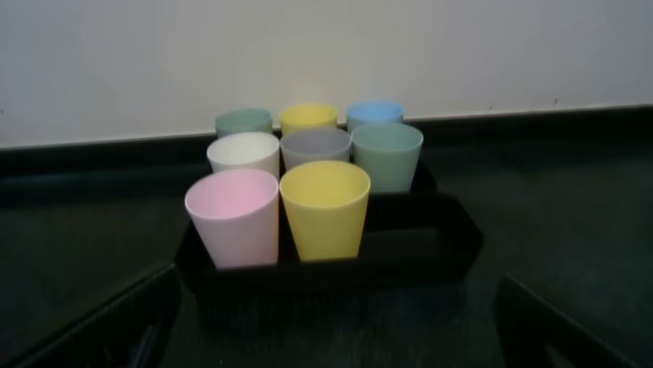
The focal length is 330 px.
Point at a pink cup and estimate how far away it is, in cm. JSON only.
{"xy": [232, 198], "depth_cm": 31.5}
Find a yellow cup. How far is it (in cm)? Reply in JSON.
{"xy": [324, 185], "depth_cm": 32.5}
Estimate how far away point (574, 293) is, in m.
0.284
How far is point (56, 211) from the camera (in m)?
0.444
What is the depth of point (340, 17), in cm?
46.1
